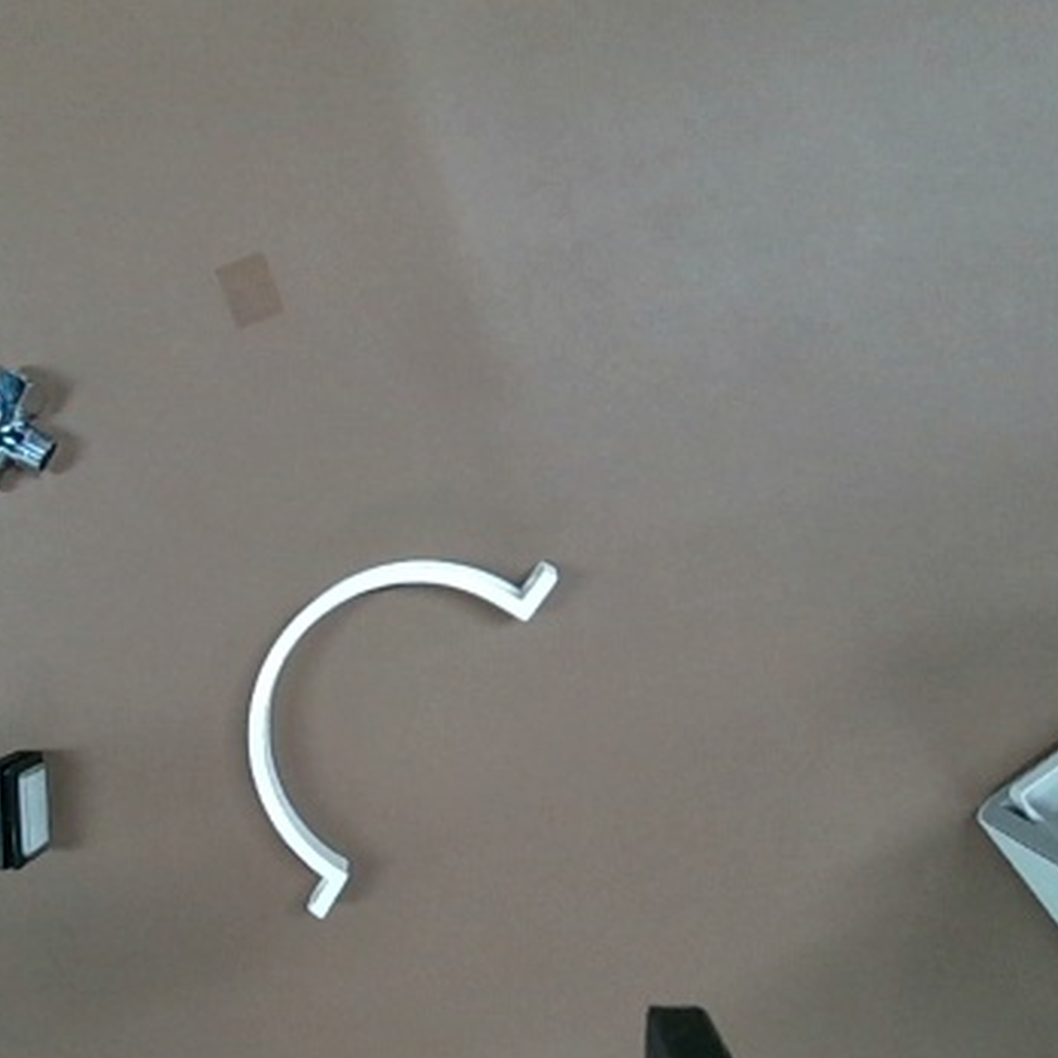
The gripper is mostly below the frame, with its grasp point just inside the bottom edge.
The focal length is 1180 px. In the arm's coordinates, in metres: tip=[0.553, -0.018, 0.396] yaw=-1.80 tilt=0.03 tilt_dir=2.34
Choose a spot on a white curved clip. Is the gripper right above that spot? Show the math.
White curved clip: at (399, 576)
Where the gripper would land: (371, 623)
Offset right in the image: about 0.013 m
Offset up in the image: about 0.024 m
Image right, in the arm's axes = (cos(yaw), sin(yaw)) = (cos(-1.80), sin(-1.80)) = (-0.227, -0.974)
Image up, in the arm's axes = (-sin(yaw), cos(yaw)) = (0.974, -0.227)
Move = offset right * image right + offset up * image up = 0.013 * (-0.227, -0.974) + 0.024 * (0.974, -0.227) = (0.020, -0.018) m
New position = tip + move = (0.553, -0.018) + (0.020, -0.018) = (0.573, -0.036) m
Length of the move = sqrt(0.020^2 + (-0.018)^2) = 0.027 m
Lined up (within 0.02 m)? 0.027 >= 0.02, so no
